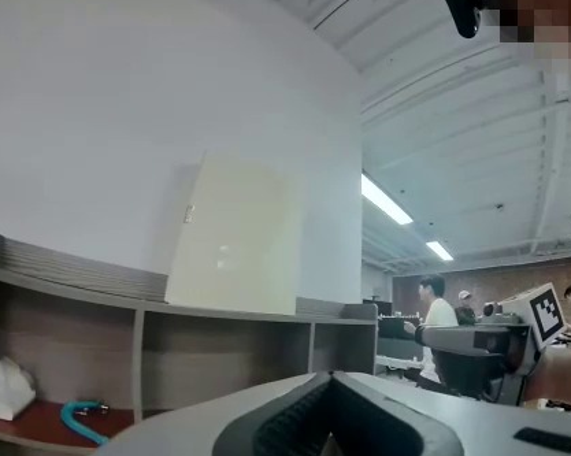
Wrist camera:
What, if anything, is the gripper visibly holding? The gripper does not appear to be holding anything.
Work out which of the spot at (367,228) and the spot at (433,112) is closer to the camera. spot at (433,112)
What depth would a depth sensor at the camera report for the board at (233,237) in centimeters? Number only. 41.4
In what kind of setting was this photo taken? An indoor office or workshop
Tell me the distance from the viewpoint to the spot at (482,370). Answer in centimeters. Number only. 13.8
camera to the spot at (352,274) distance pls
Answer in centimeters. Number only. 72.5
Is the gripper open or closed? The gripper's state cannot be clearly determined from this view.
